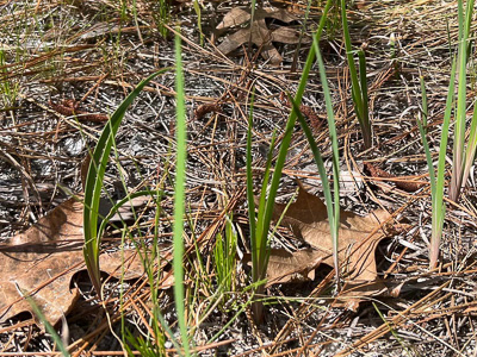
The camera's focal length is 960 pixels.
(1) what depth is the green grass blade located at (98,182) at
A rough figure will do. Spell it out.
Solution: fifty-six centimetres
(2) Width across the green grass blade located at (98,182), please. A rough figure will do. Spell it out.
Solution: one centimetre
(3) In this picture, how far from the camera is the slender green shoot located at (178,257)? A rough figure will do. Spell it out.
Solution: forty-six centimetres
